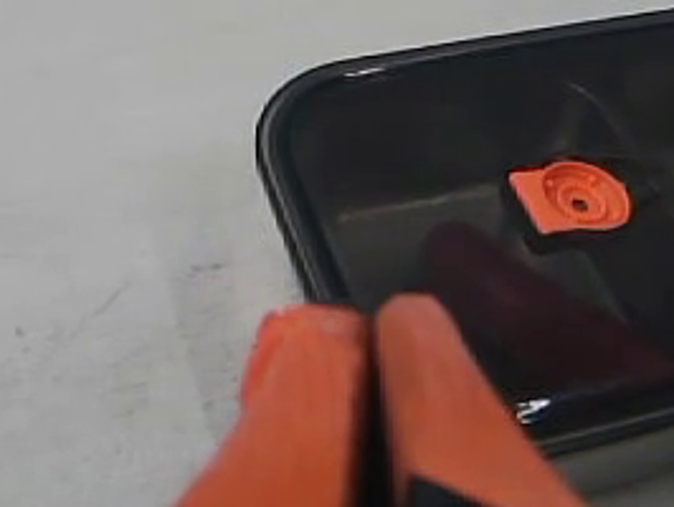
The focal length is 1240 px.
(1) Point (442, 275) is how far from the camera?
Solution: The camera is 42.6 centimeters from point (442, 275).
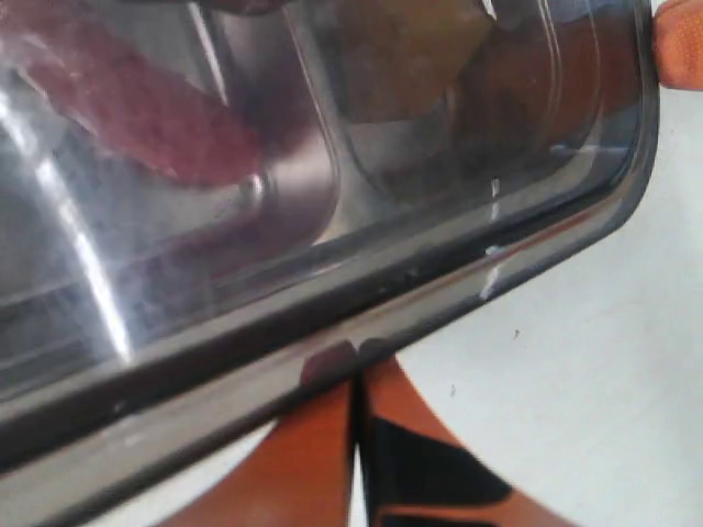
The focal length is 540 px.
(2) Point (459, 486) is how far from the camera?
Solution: The camera is 6.6 centimeters from point (459, 486).
